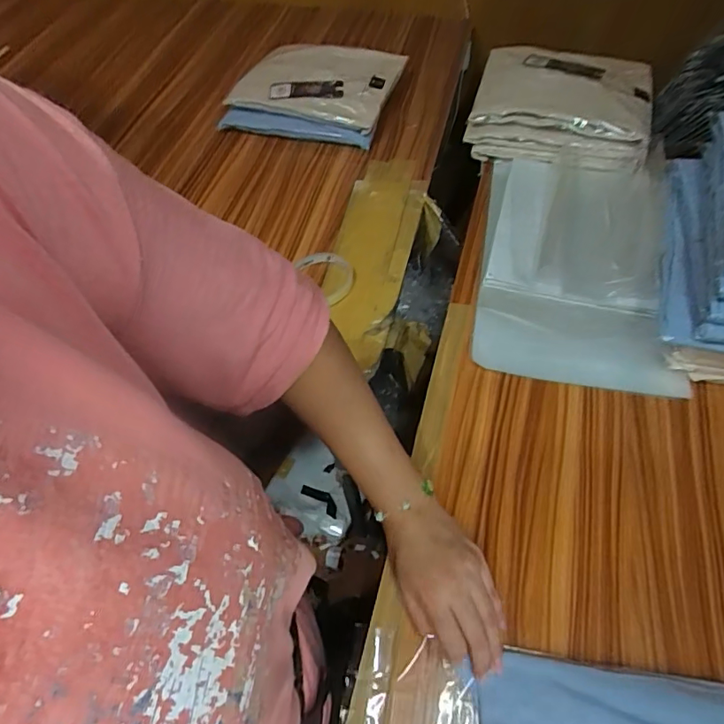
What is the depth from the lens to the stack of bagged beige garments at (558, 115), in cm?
78.3
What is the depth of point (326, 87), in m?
0.834
